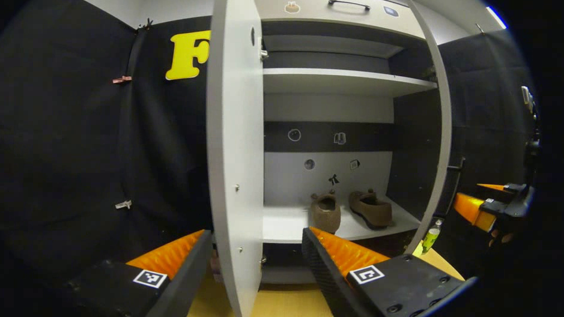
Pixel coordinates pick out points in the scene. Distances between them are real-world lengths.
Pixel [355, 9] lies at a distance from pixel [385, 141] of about 53.6 cm.
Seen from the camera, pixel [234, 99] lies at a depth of 17.5 cm.
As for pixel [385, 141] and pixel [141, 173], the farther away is pixel [141, 173].
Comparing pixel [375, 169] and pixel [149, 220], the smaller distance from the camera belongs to pixel [375, 169].
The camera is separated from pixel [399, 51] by 49.9 cm.
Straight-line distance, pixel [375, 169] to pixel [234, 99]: 66.7 cm.
